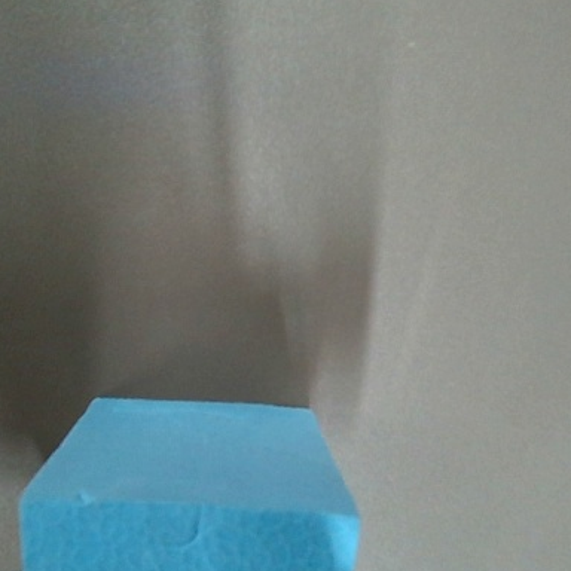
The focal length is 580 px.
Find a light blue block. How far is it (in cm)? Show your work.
Pixel: (191, 527)
Opposite edges: (23, 548), (356, 548)
Size in the image = 356 - 23 = 333 px
Physical size ≈ 5.8 cm
Distance from the camera = focal length * physical size / size in the image = 580 * 5.8 / 333 = 10.1 cm
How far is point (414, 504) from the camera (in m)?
0.178
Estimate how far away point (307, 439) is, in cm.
13.7
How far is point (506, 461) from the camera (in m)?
0.175
